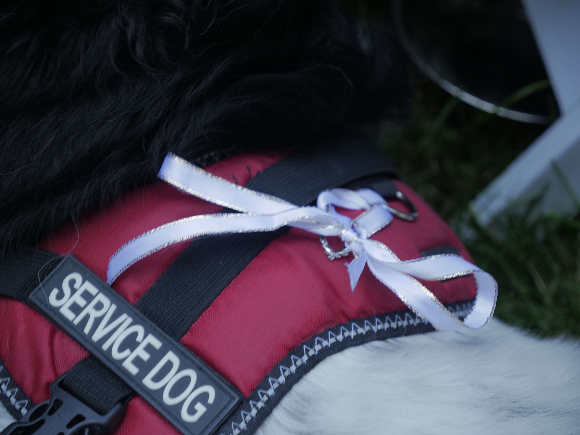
Of the metal d-ring at pixel 407,203 and the black webbing strap at pixel 242,249, the lower depth value goes to the black webbing strap.
The estimated distance from the metal d-ring at pixel 407,203 to the black webbing strap at pixel 242,249 is 117 millimetres.
